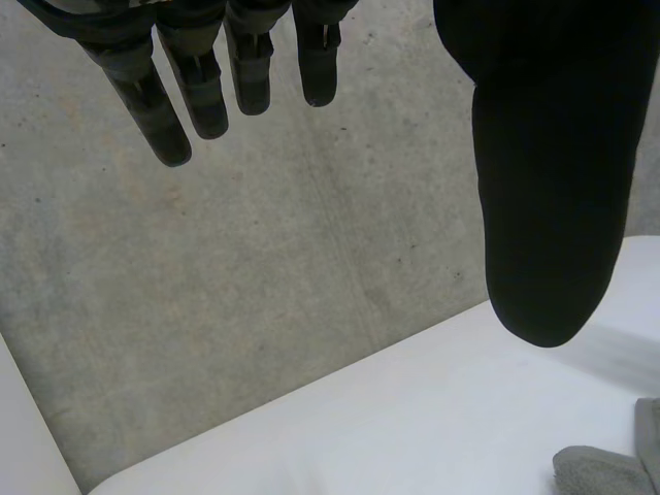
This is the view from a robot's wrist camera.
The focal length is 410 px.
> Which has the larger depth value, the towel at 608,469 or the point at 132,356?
point at 132,356
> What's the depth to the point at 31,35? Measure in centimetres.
62.2
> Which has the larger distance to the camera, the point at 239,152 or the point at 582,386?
point at 239,152
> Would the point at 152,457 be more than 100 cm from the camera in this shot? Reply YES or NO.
NO
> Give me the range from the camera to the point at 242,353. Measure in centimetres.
73.5
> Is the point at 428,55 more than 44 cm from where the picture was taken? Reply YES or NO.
YES
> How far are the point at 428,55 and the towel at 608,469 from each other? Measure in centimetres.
73.1
